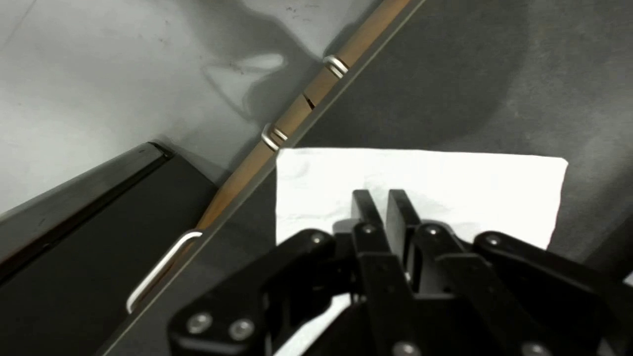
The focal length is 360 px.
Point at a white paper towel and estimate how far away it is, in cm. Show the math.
Location: (484, 192)
Endpoints: (277, 195), (559, 200)
Size in pixels = sqrt((559 - 277)^2 + (200 - 195)^2) = 282 px
Physical size: about 15.1 cm
Distance from the camera = focal length * physical size / size in pixels = 360 * 15.1 / 282 = 19.3 cm
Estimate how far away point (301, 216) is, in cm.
18.7
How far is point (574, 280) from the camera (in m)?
0.100
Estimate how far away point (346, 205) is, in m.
0.187
